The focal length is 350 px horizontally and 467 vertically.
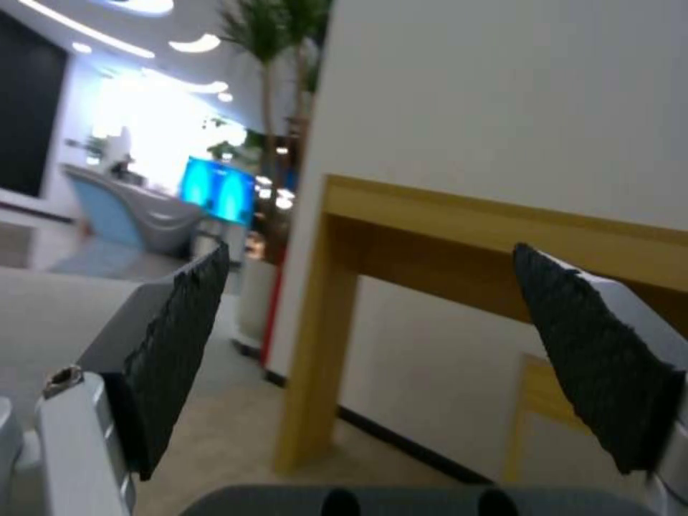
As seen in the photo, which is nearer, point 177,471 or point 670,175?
point 177,471

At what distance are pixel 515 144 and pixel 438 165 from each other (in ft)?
1.142

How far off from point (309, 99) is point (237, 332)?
129.2 centimetres

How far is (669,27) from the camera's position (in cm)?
135.5

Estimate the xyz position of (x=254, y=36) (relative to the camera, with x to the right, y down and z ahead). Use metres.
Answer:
(-0.634, -1.174, 2.424)

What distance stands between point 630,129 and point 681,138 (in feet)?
0.522

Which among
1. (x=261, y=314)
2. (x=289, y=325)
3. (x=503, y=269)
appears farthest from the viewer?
(x=261, y=314)

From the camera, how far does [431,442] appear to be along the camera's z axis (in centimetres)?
160.1

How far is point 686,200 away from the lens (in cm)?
129.0

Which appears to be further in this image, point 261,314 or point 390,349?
point 261,314

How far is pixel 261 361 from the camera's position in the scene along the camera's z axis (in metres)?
2.152

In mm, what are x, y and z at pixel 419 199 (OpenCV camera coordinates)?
(233, -137, 1071)

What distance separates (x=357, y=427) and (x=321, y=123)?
4.175 feet

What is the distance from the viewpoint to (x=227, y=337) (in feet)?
8.191

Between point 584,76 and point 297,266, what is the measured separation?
1.547 metres

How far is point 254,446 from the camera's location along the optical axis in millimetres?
1259

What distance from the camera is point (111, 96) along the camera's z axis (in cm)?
521.3

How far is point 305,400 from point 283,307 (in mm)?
854

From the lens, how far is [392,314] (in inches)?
69.32

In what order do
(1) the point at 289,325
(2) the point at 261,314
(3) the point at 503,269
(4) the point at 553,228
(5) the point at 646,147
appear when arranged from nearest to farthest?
1. (4) the point at 553,228
2. (3) the point at 503,269
3. (5) the point at 646,147
4. (1) the point at 289,325
5. (2) the point at 261,314

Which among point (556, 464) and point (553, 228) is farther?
point (556, 464)

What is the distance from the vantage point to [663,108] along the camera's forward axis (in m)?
1.341

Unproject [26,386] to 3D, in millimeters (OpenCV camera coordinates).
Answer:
(-1123, 339, 1218)
